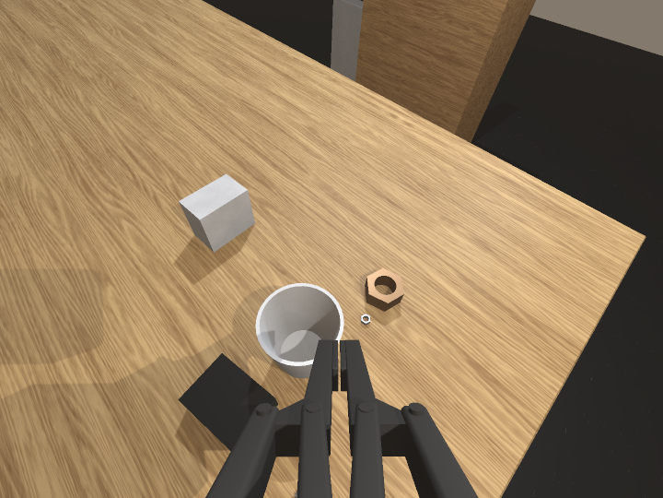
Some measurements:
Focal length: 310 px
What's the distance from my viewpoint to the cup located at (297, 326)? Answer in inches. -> 12.6 in
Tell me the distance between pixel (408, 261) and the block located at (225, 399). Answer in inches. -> 9.9 in
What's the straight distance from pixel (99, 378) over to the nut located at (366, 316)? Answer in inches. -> 10.4 in
